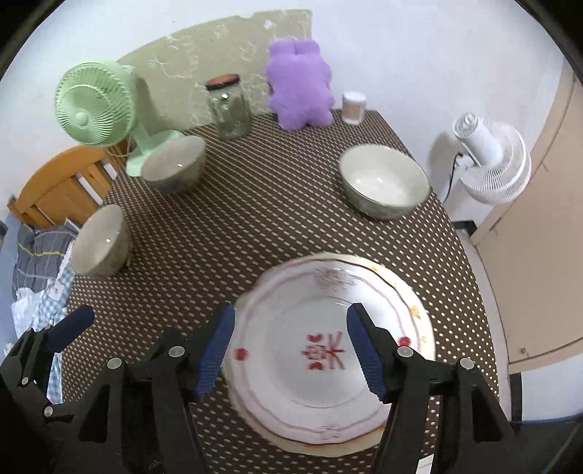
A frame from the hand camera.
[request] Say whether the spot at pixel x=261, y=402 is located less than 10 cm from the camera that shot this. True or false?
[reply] False
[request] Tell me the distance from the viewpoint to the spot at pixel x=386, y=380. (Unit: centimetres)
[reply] 6.3 cm
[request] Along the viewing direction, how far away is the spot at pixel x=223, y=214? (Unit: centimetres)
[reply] 33.0 cm
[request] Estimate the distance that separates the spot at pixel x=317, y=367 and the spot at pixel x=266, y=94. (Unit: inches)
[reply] 22.4 in
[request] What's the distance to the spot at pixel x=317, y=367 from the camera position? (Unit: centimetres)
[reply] 19.2 cm
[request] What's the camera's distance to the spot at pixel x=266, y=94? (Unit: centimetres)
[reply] 45.9 cm
